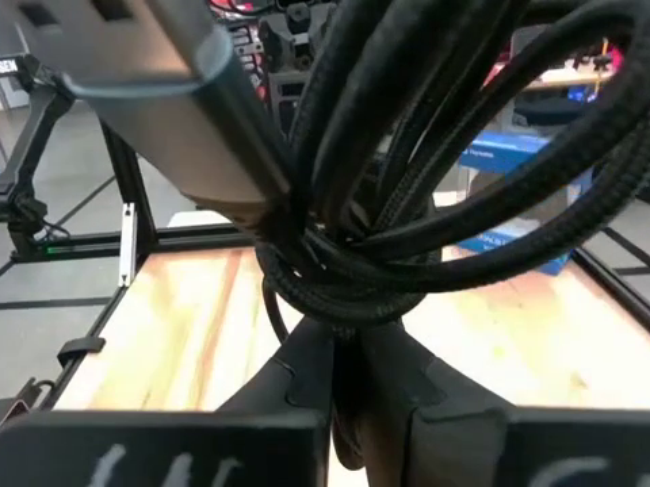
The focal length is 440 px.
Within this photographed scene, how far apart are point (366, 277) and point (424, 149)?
0.94 inches

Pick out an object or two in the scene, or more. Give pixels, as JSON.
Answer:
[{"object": "silver plug", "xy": [148, 61]}, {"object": "cable", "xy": [438, 203]}]

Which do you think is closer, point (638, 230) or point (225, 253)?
point (225, 253)

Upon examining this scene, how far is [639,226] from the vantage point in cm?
244.4

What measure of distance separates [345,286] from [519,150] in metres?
0.628

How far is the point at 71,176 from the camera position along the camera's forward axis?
12.763 feet

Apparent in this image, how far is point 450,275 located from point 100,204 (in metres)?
3.754

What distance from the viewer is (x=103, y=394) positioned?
50.4 cm

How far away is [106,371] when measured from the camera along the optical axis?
0.538 meters

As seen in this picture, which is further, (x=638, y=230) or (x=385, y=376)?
(x=638, y=230)

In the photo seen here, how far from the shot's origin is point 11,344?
1.877m

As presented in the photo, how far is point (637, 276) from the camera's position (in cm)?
205.1

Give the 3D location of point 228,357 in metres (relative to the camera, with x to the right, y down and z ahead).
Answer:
(-0.126, 0.148, 0.552)

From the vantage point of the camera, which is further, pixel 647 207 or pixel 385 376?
pixel 647 207

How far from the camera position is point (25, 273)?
2.446m

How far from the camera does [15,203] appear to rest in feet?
2.440

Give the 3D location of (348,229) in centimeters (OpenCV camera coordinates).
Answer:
(0.4, -0.2, 7.3)

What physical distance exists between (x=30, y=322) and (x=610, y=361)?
7.715 ft
